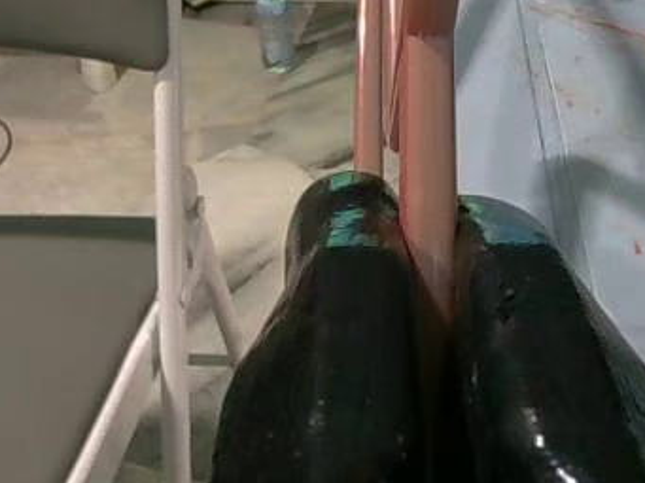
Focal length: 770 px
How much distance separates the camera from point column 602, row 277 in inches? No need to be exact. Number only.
6
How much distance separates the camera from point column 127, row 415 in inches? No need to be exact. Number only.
23
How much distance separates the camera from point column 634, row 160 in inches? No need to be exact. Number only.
7
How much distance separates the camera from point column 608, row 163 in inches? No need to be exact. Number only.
7
